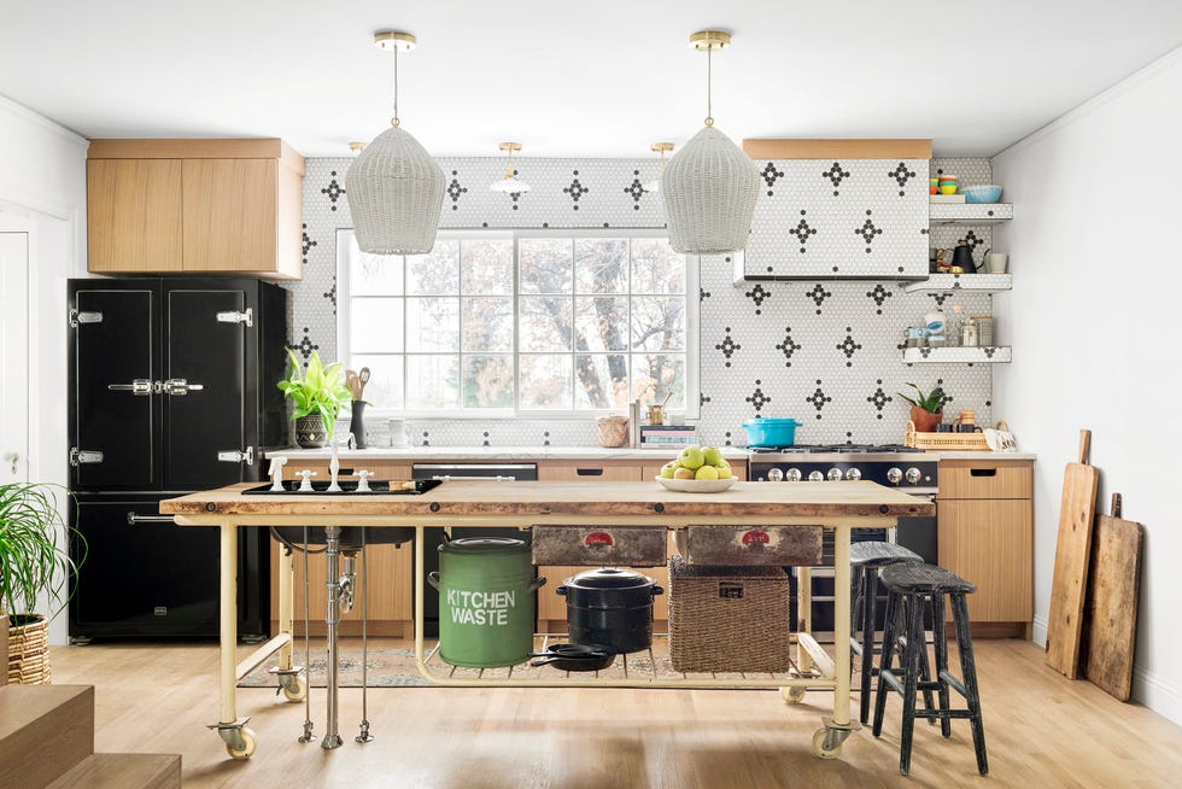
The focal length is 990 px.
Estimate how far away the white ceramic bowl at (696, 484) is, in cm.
359.2
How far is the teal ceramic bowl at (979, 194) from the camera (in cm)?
557.4
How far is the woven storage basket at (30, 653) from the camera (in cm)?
405.9
